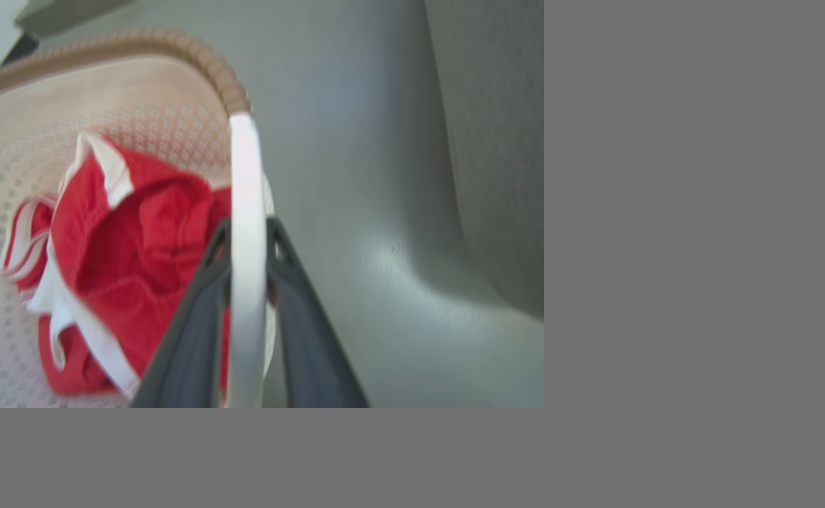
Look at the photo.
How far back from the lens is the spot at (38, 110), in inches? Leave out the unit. 6.7
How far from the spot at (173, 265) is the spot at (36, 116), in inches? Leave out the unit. 5.7
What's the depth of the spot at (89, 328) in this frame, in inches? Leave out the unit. 7.4
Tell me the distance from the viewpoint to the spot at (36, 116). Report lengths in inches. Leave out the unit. 6.9
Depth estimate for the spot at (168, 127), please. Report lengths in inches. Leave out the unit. 7.2
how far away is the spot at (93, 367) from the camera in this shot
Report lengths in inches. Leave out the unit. 7.6
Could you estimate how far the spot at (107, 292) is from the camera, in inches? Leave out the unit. 7.0
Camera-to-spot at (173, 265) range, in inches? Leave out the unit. 7.3
